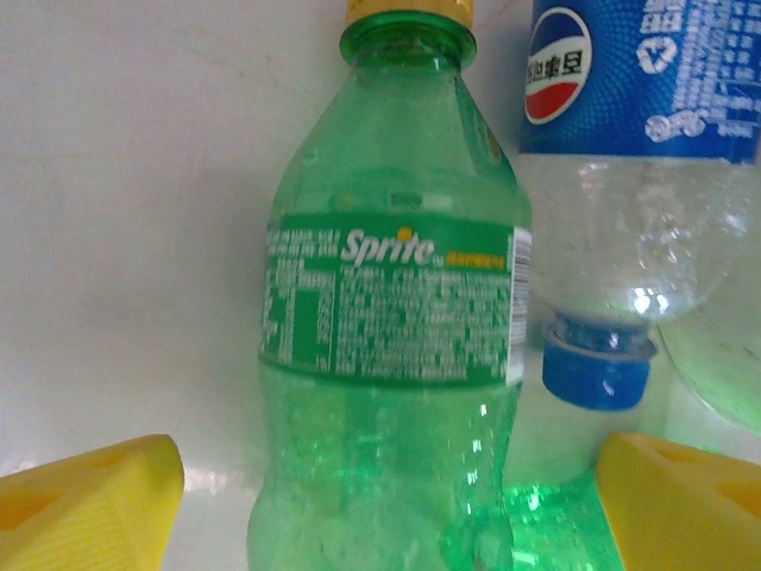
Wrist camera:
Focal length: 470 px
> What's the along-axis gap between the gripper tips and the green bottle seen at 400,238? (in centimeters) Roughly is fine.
1 cm
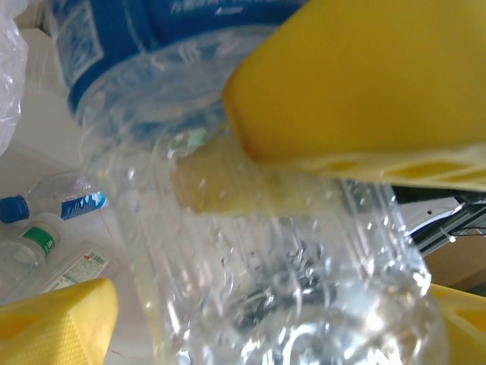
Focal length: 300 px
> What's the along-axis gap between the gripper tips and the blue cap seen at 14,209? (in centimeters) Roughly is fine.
22 cm
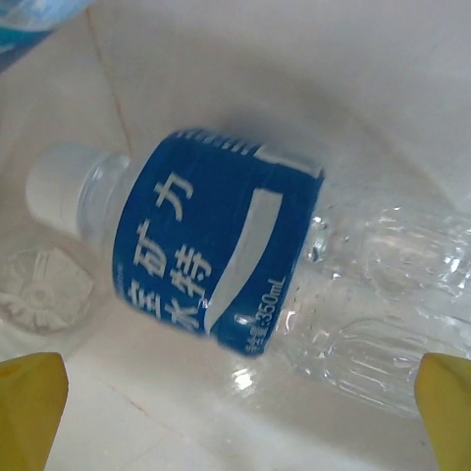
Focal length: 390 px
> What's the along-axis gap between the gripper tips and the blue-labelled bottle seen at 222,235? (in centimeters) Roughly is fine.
1 cm
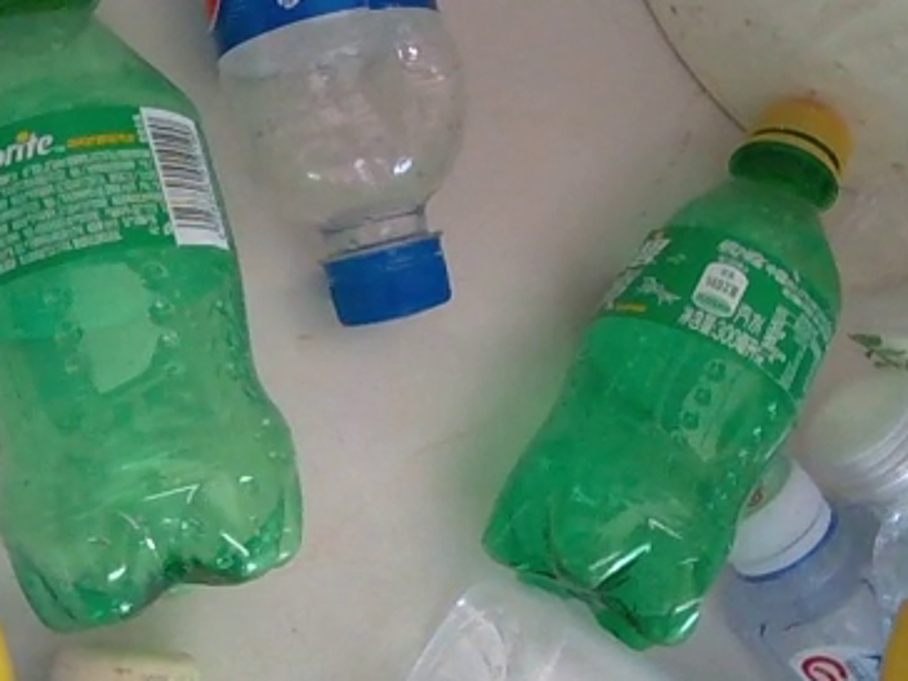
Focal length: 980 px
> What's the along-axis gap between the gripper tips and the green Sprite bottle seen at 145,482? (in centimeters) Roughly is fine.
8 cm
